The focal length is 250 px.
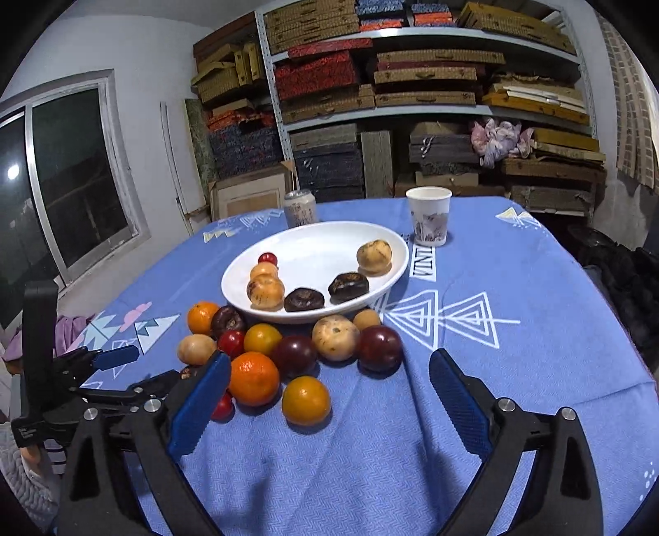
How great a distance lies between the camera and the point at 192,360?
0.216 metres

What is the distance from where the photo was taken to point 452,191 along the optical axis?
1.180 meters

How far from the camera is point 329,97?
108.6cm

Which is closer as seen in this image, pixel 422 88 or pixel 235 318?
pixel 235 318

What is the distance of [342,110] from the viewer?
1116 mm

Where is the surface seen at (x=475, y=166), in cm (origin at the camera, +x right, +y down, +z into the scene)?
(75.7, -60.2, 107.5)

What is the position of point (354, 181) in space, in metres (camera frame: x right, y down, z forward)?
(0.133, -0.568, 1.360)

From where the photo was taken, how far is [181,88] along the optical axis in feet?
3.706

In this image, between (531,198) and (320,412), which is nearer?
(320,412)

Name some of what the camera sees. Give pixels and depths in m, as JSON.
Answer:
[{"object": "yellow-orange fruit", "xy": [306, 400], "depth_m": 0.163}, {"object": "white plate", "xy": [321, 248], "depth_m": 0.423}]

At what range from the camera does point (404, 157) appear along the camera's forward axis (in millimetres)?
1289

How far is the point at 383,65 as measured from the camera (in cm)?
93.4

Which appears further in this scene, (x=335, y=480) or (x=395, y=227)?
(x=395, y=227)

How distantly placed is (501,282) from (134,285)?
0.713 m

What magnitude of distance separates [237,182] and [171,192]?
445 mm

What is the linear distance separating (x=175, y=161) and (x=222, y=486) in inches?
68.04

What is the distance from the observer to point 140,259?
116.3 cm

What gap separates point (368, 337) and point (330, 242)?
0.827ft
